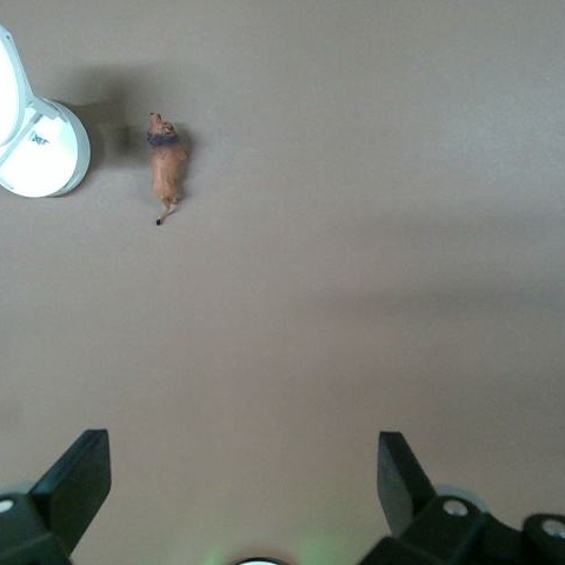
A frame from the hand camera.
**Question:** Work out how much the end effector should move sideways and vertically to point at the tiny orange-brown lion statue. Measure in cm. No need to be exact. Format: JSON Positive means right and up.
**Answer:** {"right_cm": -11, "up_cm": 20}

**Question:** Along the approach axis only, how far from the fingertips to the tiny orange-brown lion statue? Measure in cm. No need to be exact. Format: JSON
**Answer:** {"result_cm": 36}

